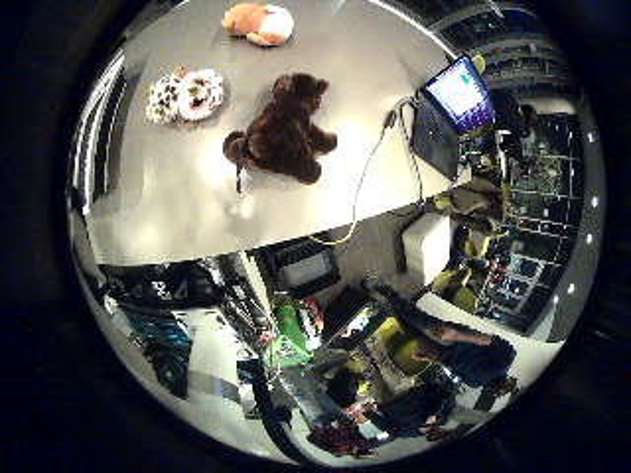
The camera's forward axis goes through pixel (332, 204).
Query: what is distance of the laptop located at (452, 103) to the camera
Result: The range from the camera to the laptop located at (452, 103) is 41.5 centimetres.
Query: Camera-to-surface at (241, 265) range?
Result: The distance from the camera to the surface at (241, 265) is 54.2 centimetres.
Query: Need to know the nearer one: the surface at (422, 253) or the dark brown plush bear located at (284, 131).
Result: Of the surface at (422, 253) and the dark brown plush bear located at (284, 131), the shallower in depth is the dark brown plush bear located at (284, 131).
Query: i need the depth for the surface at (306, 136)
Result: The surface at (306, 136) lies at roughly 21.3 centimetres from the camera.
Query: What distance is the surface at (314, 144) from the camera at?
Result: The distance from the camera to the surface at (314, 144) is 24.7 centimetres.
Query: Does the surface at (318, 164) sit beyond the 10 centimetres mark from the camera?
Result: Yes
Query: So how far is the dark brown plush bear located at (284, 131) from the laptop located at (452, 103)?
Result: The real-world distance between the dark brown plush bear located at (284, 131) and the laptop located at (452, 103) is approximately 64.6 centimetres.
